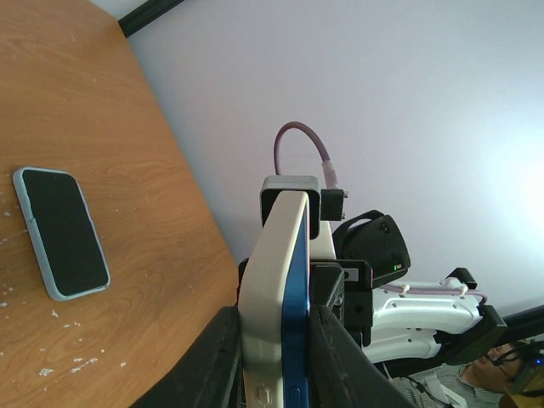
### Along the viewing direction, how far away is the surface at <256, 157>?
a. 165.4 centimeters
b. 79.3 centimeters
b.

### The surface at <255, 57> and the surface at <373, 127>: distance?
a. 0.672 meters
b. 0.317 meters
b.

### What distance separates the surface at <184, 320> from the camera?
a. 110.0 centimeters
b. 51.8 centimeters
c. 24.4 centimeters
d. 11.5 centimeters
b.

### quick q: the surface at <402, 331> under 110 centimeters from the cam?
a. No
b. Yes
b.

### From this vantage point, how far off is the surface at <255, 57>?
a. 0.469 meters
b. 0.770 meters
b.

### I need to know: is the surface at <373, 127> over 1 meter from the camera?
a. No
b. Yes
a.

